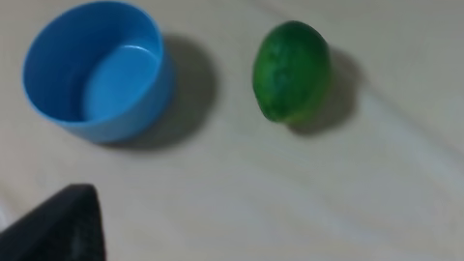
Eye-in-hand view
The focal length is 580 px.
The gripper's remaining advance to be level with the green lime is 30 centimeters.
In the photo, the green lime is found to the left of the gripper.
